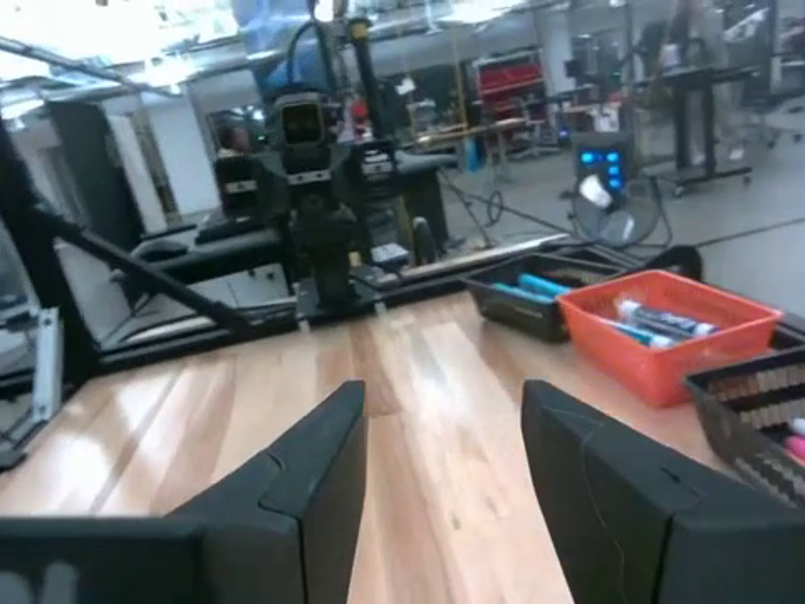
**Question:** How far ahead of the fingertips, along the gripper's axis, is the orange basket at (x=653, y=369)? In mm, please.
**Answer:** 266 millimetres.

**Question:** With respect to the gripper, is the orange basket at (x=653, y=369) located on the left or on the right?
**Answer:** Right.

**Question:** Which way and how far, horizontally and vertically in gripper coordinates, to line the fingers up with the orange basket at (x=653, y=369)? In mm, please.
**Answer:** 182 millimetres to the right, 132 millimetres down.

